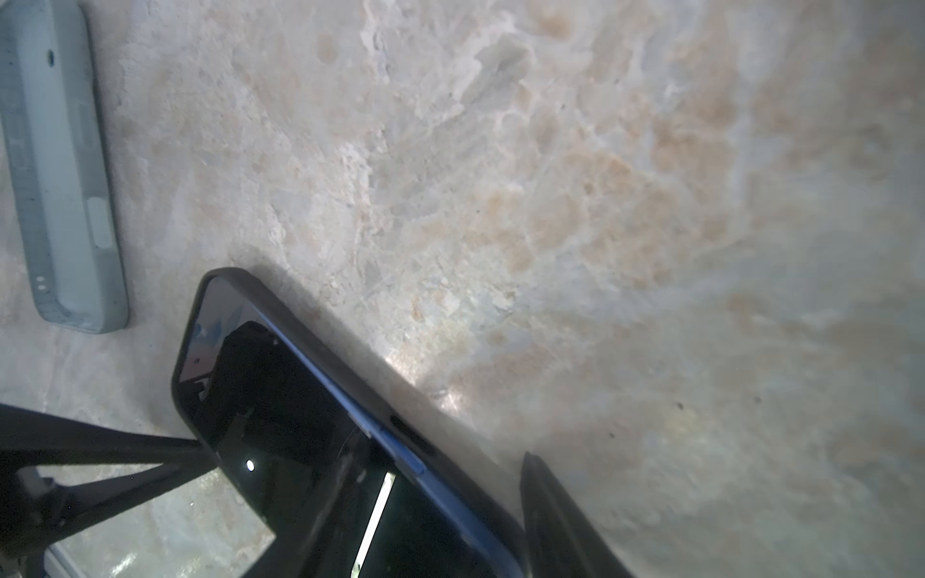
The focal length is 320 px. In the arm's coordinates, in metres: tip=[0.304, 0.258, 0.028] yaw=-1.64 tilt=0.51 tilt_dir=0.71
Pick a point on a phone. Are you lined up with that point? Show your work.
Phone: pixel (367, 504)
Where the gripper would land: (434, 474)
Error right in the picture ≈ -0.023 m
Error up in the picture ≈ -0.016 m
Picture right, in the arm's axes = (cos(yaw), sin(yaw)) = (cos(-1.64), sin(-1.64)) = (-0.069, -0.998)
Picture up, in the arm's axes = (-sin(yaw), cos(yaw)) = (0.998, -0.069)
Move = error right * picture right + error up * picture up = -0.023 * (-0.069, -0.998) + (-0.016) * (0.998, -0.069) = (-0.014, 0.024) m
New position = tip + move = (0.304, 0.258) + (-0.014, 0.024) = (0.290, 0.282) m
Distance to move = sqrt((-0.014)^2 + 0.024^2) = 0.028 m
Lined up (within 0.02 m)? 0.028 >= 0.02, so no
